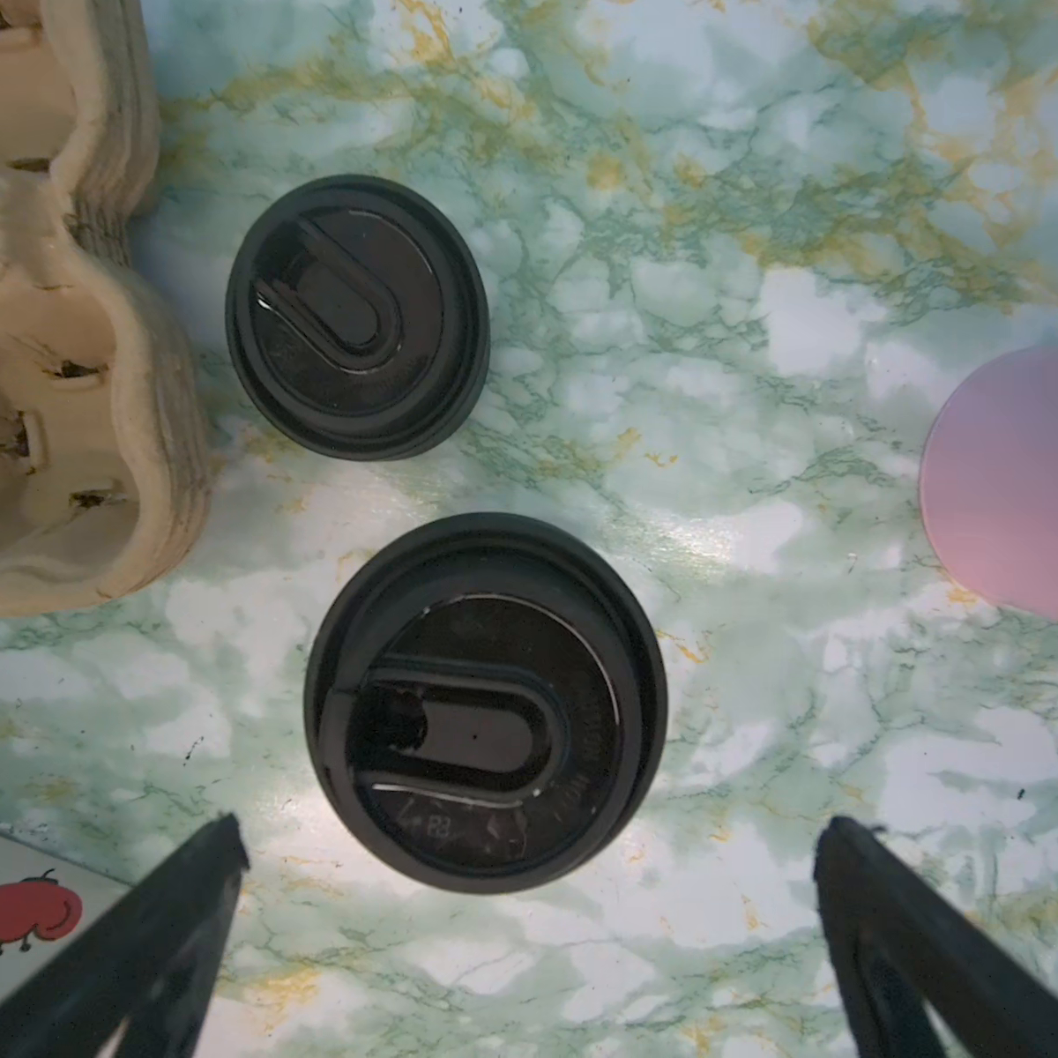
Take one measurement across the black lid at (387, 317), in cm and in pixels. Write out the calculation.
Actual size ≈ 8.3 cm
Endpoints: (227, 317), (488, 317)
Size in pixels = 488 - 227 = 261 px
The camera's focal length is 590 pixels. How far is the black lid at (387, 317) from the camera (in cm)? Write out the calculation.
Distance from the camera = focal length × actual size / size in pixels = 590 × 8.3 / 261 = 18.8 cm
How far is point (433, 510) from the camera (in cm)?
24.9
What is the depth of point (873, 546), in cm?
25.7
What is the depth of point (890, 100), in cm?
24.1
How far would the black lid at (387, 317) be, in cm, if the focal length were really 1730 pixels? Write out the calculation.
Distance from the camera = focal length × actual size / size in pixels = 1730 × 8.3 / 261 = 55.0 cm
